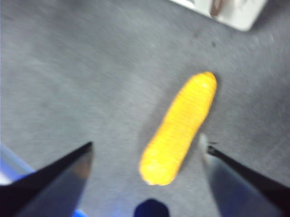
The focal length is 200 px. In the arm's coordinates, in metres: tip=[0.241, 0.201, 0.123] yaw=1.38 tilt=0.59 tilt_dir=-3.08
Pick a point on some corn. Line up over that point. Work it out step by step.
Corn: at (179, 123)
Where the gripper would land: (159, 147)
Error right in the picture: about 0.020 m
Error up in the picture: about 0.025 m
Picture right, in the arm's axes = (cos(yaw), sin(yaw)) = (cos(1.38), sin(1.38)) = (0.190, 0.982)
Picture up, in the arm's axes = (-sin(yaw), cos(yaw)) = (-0.982, 0.190)
Move = error right * picture right + error up * picture up = 0.020 * (0.190, 0.982) + 0.025 * (-0.982, 0.190) = (-0.021, 0.024) m
Target = tip + move = (0.241, 0.201) + (-0.021, 0.024) = (0.220, 0.225) m
Distance to move = sqrt((-0.021)^2 + 0.024^2) = 0.032 m
Lined up already (within 0.02 m)? 0.032 >= 0.02, so no
